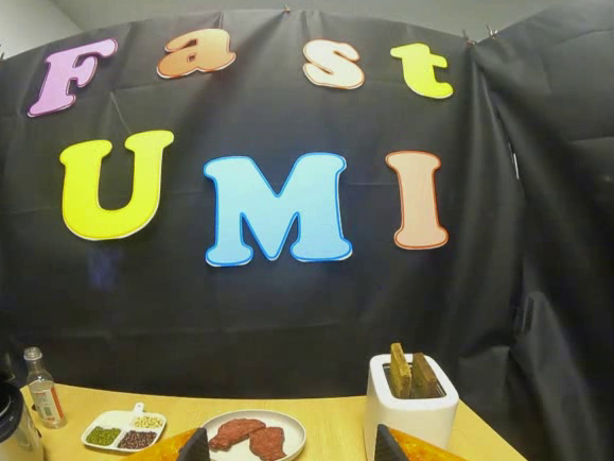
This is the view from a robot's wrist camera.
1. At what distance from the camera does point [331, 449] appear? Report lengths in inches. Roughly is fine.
18in.
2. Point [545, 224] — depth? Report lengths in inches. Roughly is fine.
Around 34in.
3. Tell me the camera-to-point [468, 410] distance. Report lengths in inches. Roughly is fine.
22in or so.
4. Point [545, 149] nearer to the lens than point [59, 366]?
No
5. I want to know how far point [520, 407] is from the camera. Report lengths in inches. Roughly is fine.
Estimated at 28in.
